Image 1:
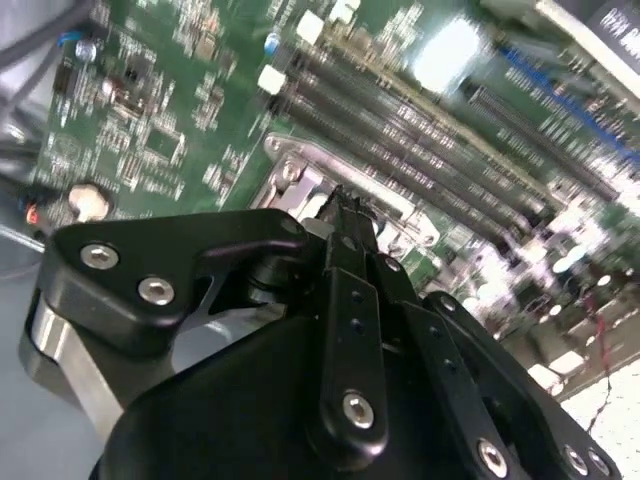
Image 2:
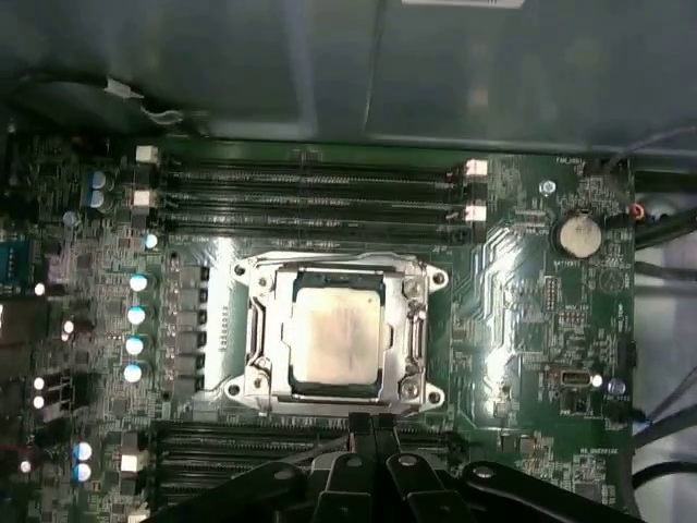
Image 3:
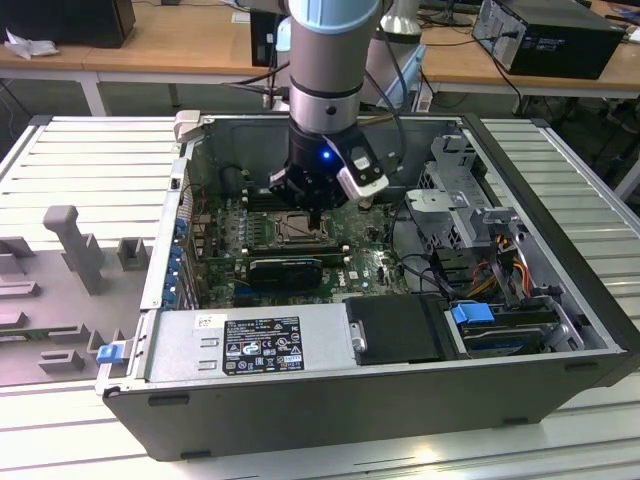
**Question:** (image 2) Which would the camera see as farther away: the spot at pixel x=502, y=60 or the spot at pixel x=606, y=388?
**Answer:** The spot at pixel x=606, y=388.

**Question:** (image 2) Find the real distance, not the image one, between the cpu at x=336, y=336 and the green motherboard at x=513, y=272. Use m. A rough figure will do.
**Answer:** ~0.09 m.

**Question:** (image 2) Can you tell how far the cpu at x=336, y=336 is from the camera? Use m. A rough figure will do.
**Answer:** ~0.20 m.

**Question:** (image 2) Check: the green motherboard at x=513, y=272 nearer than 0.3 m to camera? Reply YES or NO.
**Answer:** YES.

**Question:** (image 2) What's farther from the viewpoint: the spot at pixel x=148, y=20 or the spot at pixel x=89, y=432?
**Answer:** The spot at pixel x=89, y=432.

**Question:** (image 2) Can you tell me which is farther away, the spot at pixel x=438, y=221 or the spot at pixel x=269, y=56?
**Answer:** The spot at pixel x=438, y=221.

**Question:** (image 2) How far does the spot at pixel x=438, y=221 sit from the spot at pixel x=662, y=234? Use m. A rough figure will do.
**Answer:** ~0.12 m.

